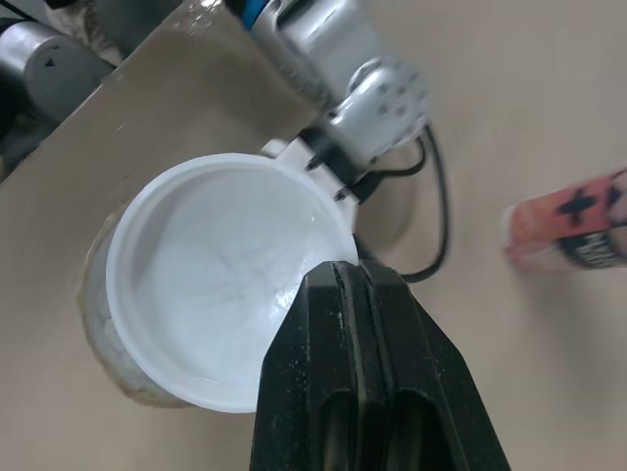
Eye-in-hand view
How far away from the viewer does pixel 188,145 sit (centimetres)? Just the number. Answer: 26.1
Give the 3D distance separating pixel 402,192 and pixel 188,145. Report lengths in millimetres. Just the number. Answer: 163
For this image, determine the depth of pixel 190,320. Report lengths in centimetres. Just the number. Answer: 10.7
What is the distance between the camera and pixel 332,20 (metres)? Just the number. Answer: 0.205
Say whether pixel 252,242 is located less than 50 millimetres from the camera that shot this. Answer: No
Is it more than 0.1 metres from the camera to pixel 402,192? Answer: Yes
